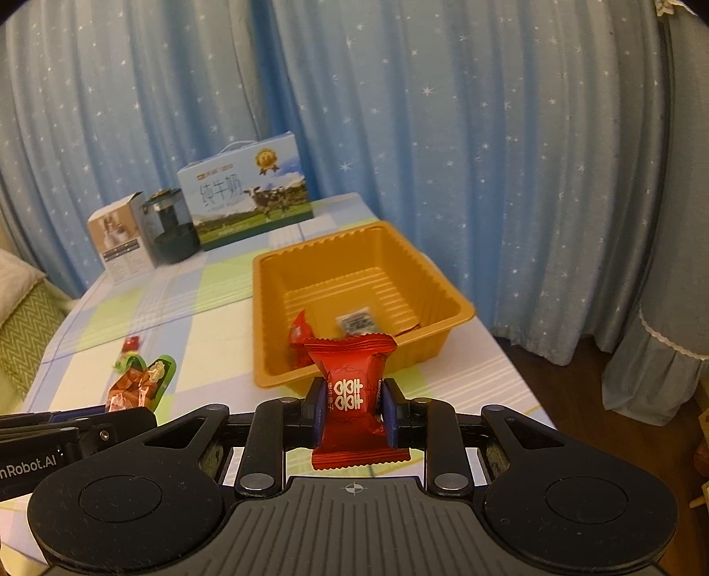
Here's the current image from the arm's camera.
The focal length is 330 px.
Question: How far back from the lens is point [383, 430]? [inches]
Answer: ~5.0 inches.

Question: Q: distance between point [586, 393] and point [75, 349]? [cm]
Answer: ~158.2 centimeters.

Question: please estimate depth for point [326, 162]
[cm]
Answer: ~85.2 centimeters.

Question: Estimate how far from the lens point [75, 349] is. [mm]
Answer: ~494 millimeters.

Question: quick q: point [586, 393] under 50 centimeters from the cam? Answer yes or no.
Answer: No.

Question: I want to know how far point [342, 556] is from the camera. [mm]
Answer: ~40 millimeters.

